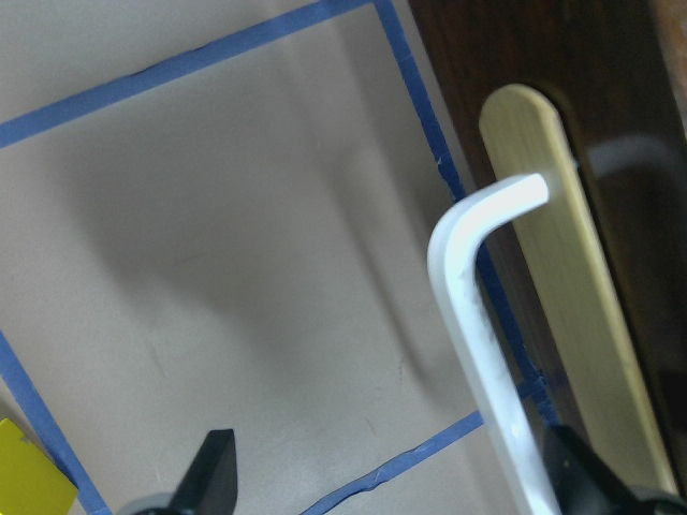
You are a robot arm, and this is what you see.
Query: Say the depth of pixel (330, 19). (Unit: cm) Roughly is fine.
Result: 25 cm
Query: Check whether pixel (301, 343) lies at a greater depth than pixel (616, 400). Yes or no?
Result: Yes
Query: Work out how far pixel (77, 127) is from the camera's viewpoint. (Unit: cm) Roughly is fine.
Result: 23 cm
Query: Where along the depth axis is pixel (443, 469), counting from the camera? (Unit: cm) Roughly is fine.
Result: 29 cm
